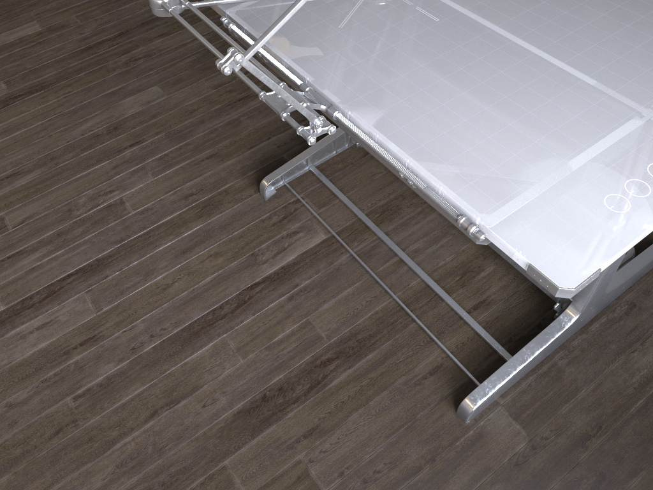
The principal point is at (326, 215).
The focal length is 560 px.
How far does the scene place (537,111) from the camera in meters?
1.12

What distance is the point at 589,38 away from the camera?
1270 millimetres

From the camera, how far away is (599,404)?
59.7 inches

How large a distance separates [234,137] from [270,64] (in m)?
0.97

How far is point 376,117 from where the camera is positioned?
114 centimetres

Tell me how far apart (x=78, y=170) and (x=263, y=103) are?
805 millimetres

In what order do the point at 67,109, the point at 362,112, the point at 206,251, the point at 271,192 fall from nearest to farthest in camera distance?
the point at 362,112
the point at 206,251
the point at 271,192
the point at 67,109

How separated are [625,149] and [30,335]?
1.75 m

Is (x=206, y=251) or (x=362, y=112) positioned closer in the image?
(x=362, y=112)

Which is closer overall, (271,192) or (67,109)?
(271,192)

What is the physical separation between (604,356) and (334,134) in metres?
1.15

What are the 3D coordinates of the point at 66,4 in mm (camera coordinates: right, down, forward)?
(-1447, -1173, 3137)

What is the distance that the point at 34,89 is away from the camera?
8.68 ft

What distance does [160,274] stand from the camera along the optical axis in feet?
6.26

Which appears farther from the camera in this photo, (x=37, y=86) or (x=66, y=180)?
(x=37, y=86)

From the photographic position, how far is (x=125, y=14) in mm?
3014

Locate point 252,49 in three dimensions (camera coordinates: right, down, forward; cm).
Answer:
(-11, -26, 87)

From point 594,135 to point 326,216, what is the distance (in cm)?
108

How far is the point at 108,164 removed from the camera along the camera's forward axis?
2275mm

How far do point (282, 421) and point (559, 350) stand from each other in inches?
32.0

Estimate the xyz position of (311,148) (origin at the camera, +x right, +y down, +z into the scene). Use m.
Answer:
(-0.06, -0.25, 2.10)

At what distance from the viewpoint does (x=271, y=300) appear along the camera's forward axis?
1.81 meters

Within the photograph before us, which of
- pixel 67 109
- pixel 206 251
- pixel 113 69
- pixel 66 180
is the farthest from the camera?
pixel 113 69
